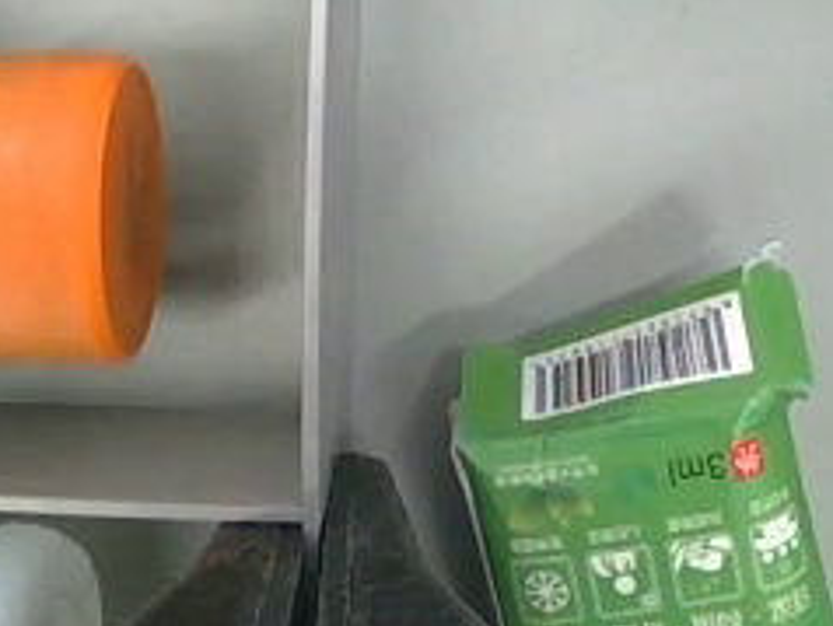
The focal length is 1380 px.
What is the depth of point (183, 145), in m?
0.146
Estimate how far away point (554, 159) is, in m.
0.145
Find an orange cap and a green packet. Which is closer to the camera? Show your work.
Orange cap: pixel (36, 187), depth: about 11.3 cm
Green packet: pixel (628, 459), depth: about 13.9 cm
Compare the depths: 11.3 < 13.9
Closer to the camera: orange cap
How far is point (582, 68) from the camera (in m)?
0.144
